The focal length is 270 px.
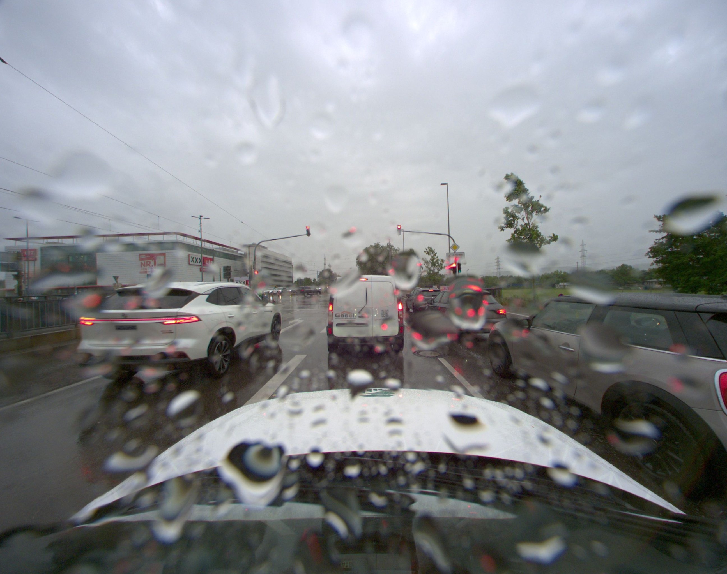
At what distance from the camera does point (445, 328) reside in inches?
302

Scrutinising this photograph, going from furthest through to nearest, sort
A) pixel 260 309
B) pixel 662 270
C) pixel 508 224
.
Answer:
pixel 662 270, pixel 508 224, pixel 260 309

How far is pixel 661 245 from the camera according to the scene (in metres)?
29.7

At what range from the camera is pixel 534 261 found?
16499mm

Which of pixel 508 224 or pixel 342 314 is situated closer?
pixel 342 314

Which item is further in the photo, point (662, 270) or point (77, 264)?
point (662, 270)

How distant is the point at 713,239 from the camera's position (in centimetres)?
2725

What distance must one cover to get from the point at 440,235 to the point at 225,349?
2122cm

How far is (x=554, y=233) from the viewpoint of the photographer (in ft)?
50.1

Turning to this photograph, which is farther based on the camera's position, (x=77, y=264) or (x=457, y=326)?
(x=77, y=264)

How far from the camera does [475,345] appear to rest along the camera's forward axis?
7183mm

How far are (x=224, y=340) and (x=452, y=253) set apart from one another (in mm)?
20984

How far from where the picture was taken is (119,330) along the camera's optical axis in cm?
363

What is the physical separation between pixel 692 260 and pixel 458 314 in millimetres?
39491

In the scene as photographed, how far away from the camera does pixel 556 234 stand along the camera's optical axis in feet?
49.7

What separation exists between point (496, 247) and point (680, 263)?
26.0 metres

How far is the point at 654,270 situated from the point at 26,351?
5090 cm

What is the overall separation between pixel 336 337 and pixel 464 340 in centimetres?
351

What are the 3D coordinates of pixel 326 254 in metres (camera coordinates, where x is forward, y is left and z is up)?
(5.81, 0.91, 0.66)

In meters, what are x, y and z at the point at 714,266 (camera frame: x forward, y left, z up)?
(27.53, -35.01, 1.83)

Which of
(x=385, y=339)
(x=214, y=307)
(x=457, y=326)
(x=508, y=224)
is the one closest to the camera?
(x=214, y=307)

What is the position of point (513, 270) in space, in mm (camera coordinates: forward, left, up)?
(21625, -11520, 1154)

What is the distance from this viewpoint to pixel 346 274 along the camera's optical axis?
5.93 meters
